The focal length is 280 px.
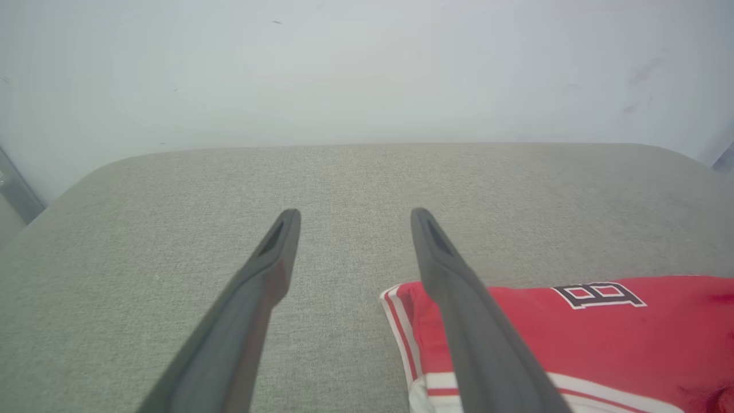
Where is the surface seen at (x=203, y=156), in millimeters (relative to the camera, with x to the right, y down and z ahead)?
(-249, -63, 425)

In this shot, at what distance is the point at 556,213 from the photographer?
0.326 meters

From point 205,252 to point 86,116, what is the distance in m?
0.535

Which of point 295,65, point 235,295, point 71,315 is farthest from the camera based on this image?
point 295,65

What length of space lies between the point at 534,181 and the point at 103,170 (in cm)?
62.0

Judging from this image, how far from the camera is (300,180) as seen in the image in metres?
0.362

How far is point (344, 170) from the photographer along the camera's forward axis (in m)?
0.392

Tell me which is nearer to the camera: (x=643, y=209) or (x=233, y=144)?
(x=643, y=209)

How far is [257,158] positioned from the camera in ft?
1.386

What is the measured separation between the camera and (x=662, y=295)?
22.8 centimetres

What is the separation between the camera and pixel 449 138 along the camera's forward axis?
667 millimetres

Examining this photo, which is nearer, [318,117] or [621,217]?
[621,217]

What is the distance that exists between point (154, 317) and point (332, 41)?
0.498 m

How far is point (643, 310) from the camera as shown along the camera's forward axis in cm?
21.8

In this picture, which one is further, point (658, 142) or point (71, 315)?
point (658, 142)

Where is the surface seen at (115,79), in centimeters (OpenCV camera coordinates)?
(-46.9, -22.1, 50.1)

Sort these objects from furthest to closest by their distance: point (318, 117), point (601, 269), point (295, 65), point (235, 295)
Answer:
1. point (318, 117)
2. point (295, 65)
3. point (601, 269)
4. point (235, 295)

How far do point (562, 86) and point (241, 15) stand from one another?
681 mm

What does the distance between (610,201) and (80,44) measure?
2.854ft

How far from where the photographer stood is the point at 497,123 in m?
0.660

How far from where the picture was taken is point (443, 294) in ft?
0.255

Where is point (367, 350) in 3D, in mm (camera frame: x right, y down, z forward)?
(1, 109, 199)

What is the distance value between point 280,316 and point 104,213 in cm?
25.7
